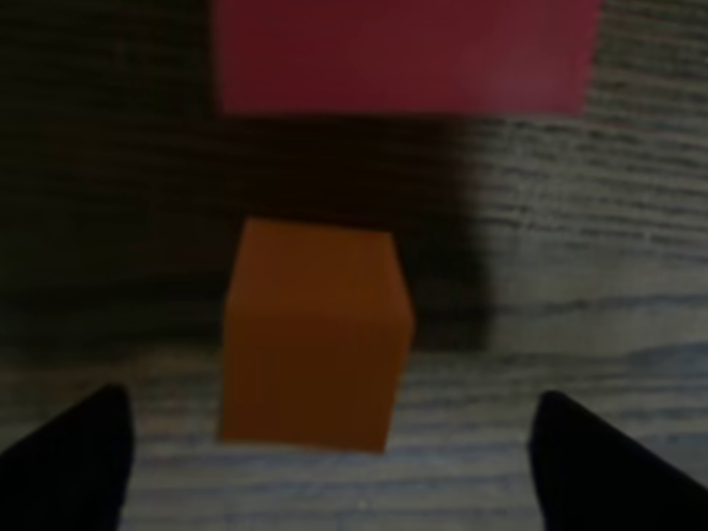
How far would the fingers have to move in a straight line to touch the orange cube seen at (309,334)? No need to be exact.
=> 0.03 meters
